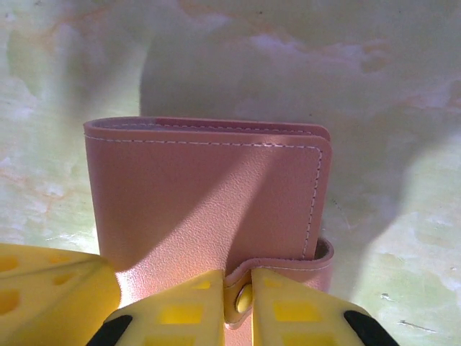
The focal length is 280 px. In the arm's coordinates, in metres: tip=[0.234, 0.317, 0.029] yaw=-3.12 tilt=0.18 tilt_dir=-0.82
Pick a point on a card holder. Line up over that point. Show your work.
Card holder: at (196, 196)
Going straight down, the gripper lands at: (237, 283)
Offset right in the image ≈ -0.012 m
Offset up in the image ≈ 0.031 m
Image right, in the arm's axes = (cos(yaw), sin(yaw)) = (cos(-3.12), sin(-3.12)) = (-1.000, -0.022)
Image up, in the arm's axes = (-sin(yaw), cos(yaw)) = (0.022, -1.000)
Move = offset right · image right + offset up · image up = -0.012 · (-1.000, -0.022) + 0.031 · (0.022, -1.000) = (0.013, -0.031) m
New position = tip + move = (0.234, 0.317) + (0.013, -0.031) = (0.247, 0.286) m
Distance to move = √(0.013² + (-0.031)²) = 0.034 m
Lined up before the move (within 0.02 m)? 0.034 ≥ 0.02, so no
